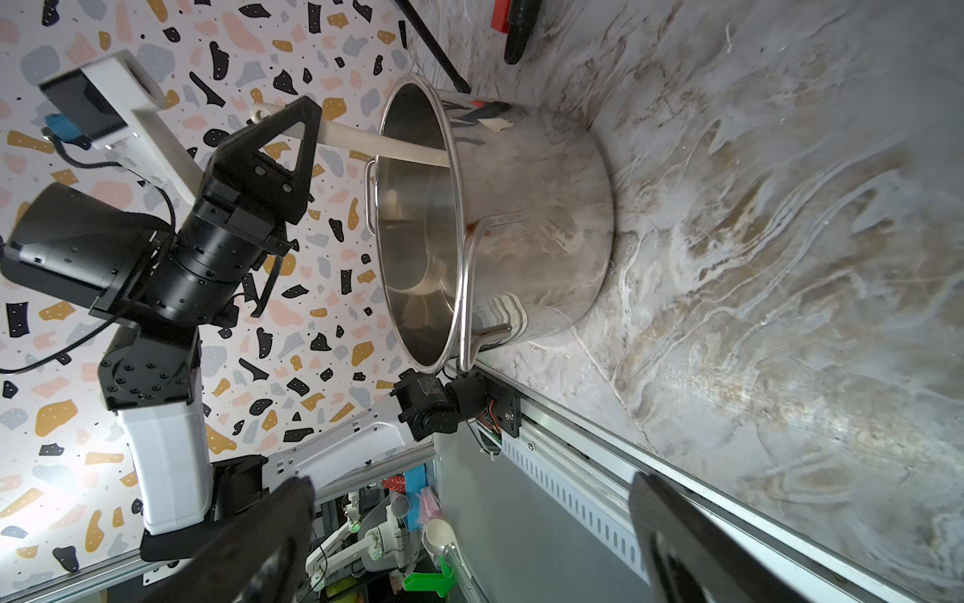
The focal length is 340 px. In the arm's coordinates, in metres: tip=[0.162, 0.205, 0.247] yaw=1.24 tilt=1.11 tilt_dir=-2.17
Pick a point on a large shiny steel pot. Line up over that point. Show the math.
Large shiny steel pot: at (493, 233)
Going straight down, the gripper lands at: (828, 350)
Gap right in the picture ≈ -0.141 m
Gap up in the picture ≈ 0.060 m
Picture right, in the arm's axes = (cos(yaw), sin(yaw)) = (cos(1.24), sin(1.24)) = (0.325, 0.946)
Picture up, in the arm's axes = (-sin(yaw), cos(yaw)) = (-0.946, 0.325)
Move = gap right · picture right + gap up · picture up = -0.141 · (0.325, 0.946) + 0.060 · (-0.946, 0.325) = (-0.103, -0.114) m
New position = tip + move = (0.162, 0.205) + (-0.103, -0.114) = (0.059, 0.091) m
Length of the move = √((-0.103)² + (-0.114)²) = 0.154 m
Lined up already (within 0.02 m)? 0.154 ≥ 0.02, so no
